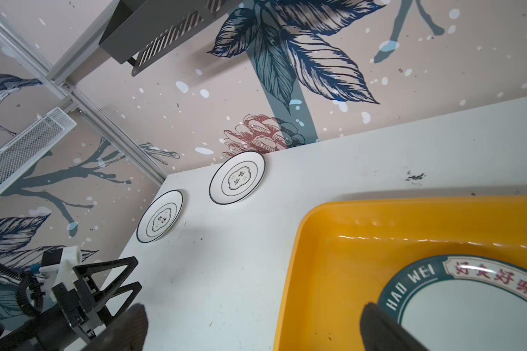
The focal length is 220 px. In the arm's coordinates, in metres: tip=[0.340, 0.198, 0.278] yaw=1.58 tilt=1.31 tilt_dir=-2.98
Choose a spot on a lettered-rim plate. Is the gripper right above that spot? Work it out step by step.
Lettered-rim plate: pixel (488, 310)
Spot straight below the gripper: below the image
Offset right in the image: about 0.141 m
Offset up in the image: about 0.046 m
Image right, in the arm's axes = (cos(yaw), sin(yaw)) = (cos(1.58), sin(1.58)) = (-0.009, 1.000)
Image up, in the arm's axes = (-sin(yaw), cos(yaw)) = (-1.000, -0.009)
Move = offset right * image right + offset up * image up = 0.141 * (-0.009, 1.000) + 0.046 * (-1.000, -0.009) = (-0.047, 0.141) m
Target = tip + move = (0.340, 0.198) + (-0.047, 0.141) = (0.293, 0.339) m
Length of the move = sqrt((-0.047)^2 + 0.141^2) = 0.149 m
Lined up (within 0.02 m)? 0.149 >= 0.02, so no
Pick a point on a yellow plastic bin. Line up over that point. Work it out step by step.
Yellow plastic bin: pixel (314, 267)
Spot straight below the gripper: below the image
Offset right in the image: about -0.024 m
Offset up in the image: about 0.140 m
Image right, in the arm's axes = (cos(yaw), sin(yaw)) = (cos(1.58), sin(1.58)) = (-0.009, 1.000)
Image up, in the arm's axes = (-sin(yaw), cos(yaw)) = (-1.000, -0.009)
Move = offset right * image right + offset up * image up = -0.024 * (-0.009, 1.000) + 0.140 * (-1.000, -0.009) = (-0.140, -0.025) m
Target = tip + move = (0.340, 0.198) + (-0.140, -0.025) = (0.200, 0.173) m
Length of the move = sqrt((-0.140)^2 + (-0.025)^2) = 0.142 m
Lined up already (within 0.02 m)? 0.142 >= 0.02, so no
